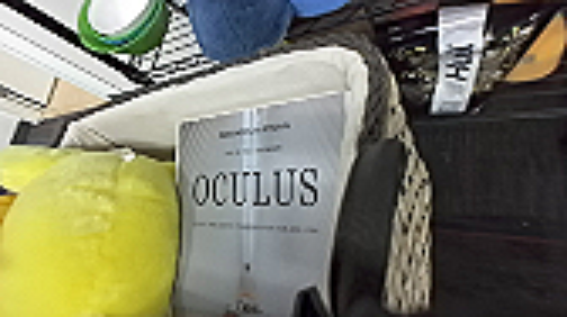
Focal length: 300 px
> Which is closer: the spot at pixel (92, 92), the spot at pixel (447, 25)?
spot at pixel (447, 25)
> In three-dimensional space, how far apart are the spot at pixel (541, 231) and the spot at pixel (92, 133)? In centimeters, please. Round it.
90
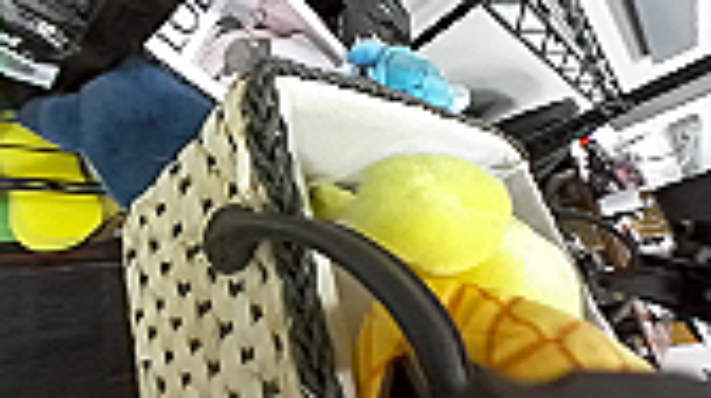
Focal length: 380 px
> Which is closer: the spot at pixel (666, 52), the spot at pixel (31, 226)?
spot at pixel (31, 226)
> In three-dimensional space, how far apart are the spot at pixel (103, 82) and the spot at pixel (141, 48)? In centimeters, please. Round it.
5
